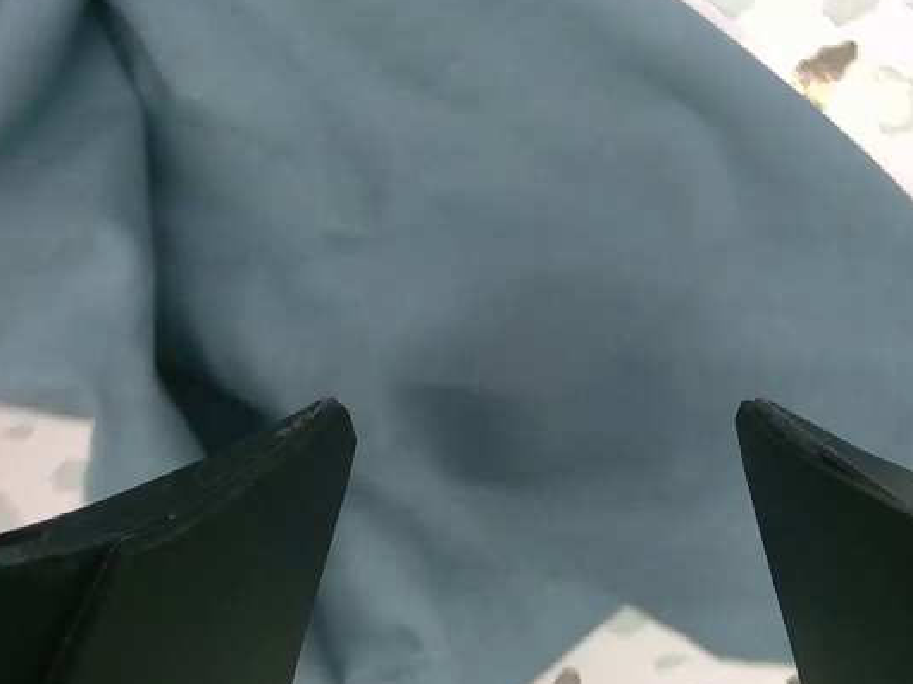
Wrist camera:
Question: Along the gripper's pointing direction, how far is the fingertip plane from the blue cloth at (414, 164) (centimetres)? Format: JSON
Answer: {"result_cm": 7.3}

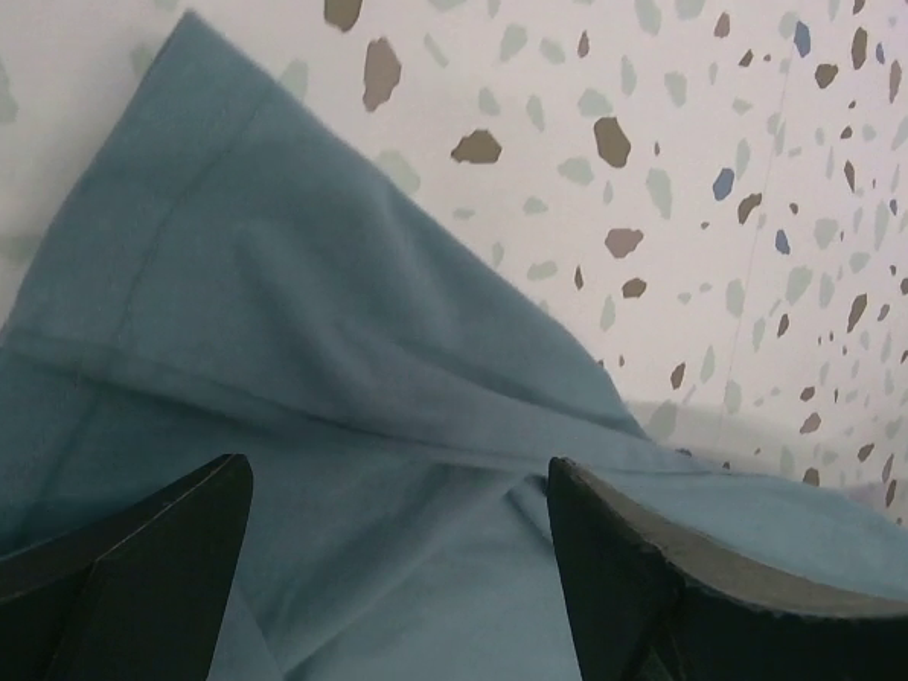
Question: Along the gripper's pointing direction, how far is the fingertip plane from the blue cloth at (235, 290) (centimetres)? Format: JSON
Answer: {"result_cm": 4.5}

